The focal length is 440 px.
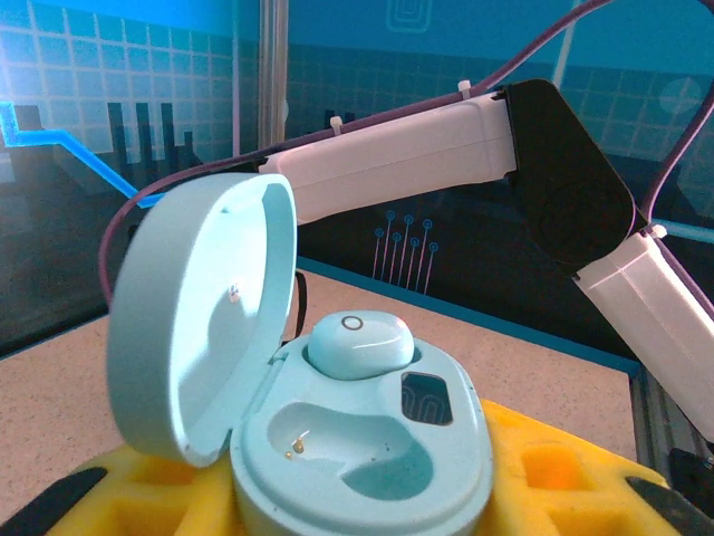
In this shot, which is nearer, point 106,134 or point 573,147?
point 573,147

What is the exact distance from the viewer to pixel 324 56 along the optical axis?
0.779m

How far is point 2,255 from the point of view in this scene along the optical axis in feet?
1.723

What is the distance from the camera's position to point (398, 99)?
0.740 m

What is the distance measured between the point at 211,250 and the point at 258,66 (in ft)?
2.784

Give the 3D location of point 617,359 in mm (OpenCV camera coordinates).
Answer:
(415, 146, 686)

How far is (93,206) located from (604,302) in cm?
63.7

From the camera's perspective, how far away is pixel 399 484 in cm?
6.1

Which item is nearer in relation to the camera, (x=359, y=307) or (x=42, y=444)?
(x=42, y=444)

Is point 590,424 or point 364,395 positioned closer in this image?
point 364,395

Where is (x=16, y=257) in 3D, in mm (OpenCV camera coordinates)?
(-428, -12, 540)

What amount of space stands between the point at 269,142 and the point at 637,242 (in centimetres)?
71.7

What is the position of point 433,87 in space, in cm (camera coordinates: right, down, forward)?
(12.5, -29.3, 70.7)

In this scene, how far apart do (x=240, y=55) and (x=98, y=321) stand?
0.504 m

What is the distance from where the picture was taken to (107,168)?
61.3 centimetres

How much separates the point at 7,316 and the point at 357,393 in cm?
65.3

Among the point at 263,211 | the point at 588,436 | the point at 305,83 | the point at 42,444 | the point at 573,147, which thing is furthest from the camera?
the point at 305,83

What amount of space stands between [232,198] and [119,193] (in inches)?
26.70

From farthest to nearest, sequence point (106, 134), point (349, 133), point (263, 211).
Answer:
point (106, 134) > point (349, 133) > point (263, 211)

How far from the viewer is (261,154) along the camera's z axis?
338 millimetres

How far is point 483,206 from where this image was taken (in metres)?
0.725

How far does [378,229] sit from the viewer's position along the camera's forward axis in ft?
2.737

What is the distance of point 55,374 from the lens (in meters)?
0.512
